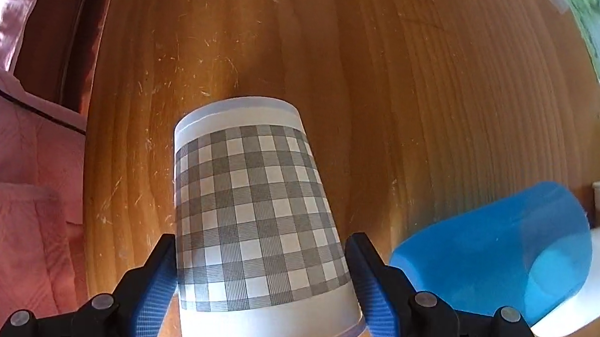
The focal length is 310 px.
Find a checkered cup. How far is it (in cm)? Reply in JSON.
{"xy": [267, 296], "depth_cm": 7.7}
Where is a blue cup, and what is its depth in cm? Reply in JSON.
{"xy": [520, 251], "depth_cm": 11.6}
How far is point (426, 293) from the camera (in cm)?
7.2
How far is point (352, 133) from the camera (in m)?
0.155
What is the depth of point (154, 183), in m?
0.153
